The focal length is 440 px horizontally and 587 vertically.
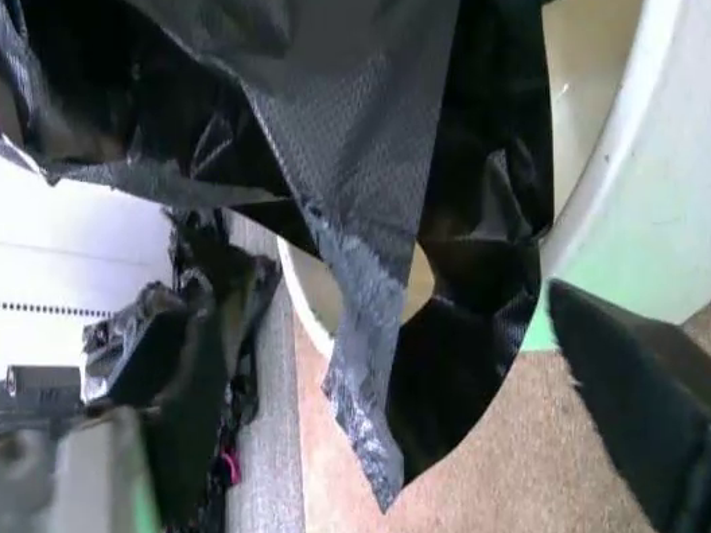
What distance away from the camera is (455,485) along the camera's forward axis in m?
0.488

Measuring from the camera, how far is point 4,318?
44.03 inches

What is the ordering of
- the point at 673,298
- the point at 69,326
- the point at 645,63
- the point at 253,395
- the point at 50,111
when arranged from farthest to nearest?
1. the point at 69,326
2. the point at 253,395
3. the point at 673,298
4. the point at 50,111
5. the point at 645,63

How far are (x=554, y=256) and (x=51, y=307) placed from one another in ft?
4.408

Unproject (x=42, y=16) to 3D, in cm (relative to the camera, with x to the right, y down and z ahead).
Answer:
(-13.9, -8.3, 19.4)

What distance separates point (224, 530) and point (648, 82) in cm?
102.5

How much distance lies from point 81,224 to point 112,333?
430 mm

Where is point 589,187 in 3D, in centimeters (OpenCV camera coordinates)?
(7.5, -1.9, 14.4)

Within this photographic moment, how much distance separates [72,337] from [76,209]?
29.4 cm

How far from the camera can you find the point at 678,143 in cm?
17.4

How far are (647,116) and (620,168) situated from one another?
0.013 meters

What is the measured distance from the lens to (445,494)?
1.635ft

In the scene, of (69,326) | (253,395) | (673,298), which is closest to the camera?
(673,298)

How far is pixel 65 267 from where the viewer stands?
118.3 cm

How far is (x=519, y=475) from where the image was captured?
0.429m

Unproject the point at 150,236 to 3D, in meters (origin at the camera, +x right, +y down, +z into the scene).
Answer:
(-0.620, -0.068, 1.314)

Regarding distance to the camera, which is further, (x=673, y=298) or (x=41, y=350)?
(x=41, y=350)

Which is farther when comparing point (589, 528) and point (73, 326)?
point (73, 326)

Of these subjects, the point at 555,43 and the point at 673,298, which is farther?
the point at 555,43

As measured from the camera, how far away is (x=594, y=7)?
336 millimetres

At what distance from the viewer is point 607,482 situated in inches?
14.42

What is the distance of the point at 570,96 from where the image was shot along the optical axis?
38.2cm

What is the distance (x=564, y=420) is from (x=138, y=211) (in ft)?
4.093
